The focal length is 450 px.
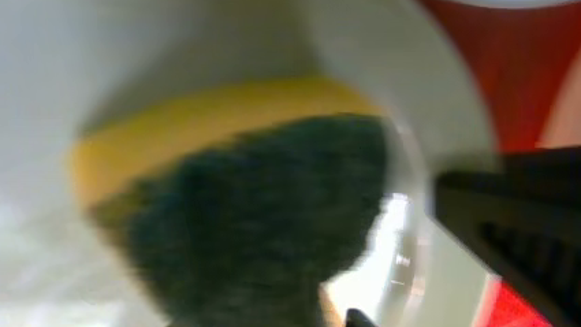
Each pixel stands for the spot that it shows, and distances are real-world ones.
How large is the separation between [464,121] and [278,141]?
0.067m

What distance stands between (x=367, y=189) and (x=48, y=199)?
62 mm

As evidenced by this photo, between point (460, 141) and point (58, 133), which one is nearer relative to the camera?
point (58, 133)

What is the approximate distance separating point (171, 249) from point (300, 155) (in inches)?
0.94

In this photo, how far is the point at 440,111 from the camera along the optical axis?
0.364ft

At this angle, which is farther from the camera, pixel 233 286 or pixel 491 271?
pixel 491 271

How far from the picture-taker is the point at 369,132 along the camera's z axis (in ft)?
0.232

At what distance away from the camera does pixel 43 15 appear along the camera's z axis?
0.232 ft

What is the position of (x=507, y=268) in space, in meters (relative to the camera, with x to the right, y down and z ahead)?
(0.050, 0.024, 0.103)

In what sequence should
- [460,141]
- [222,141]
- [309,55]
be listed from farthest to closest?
[460,141]
[309,55]
[222,141]

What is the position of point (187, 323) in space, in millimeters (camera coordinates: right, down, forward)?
(-17, 26, 71)

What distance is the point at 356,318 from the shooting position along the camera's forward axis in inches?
3.44

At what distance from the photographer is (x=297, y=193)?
69mm

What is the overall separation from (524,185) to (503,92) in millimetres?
41

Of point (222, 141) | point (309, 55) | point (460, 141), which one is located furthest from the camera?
point (460, 141)

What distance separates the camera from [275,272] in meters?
0.072

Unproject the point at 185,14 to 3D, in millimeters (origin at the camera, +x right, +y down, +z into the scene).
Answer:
(-19, -26, 78)

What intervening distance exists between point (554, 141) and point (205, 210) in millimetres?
118

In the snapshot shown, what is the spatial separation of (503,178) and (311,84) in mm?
48

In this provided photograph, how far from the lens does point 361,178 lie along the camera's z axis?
0.236 ft

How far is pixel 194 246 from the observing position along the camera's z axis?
6.6cm

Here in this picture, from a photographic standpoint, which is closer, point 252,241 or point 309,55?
point 252,241

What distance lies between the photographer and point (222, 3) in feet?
0.259
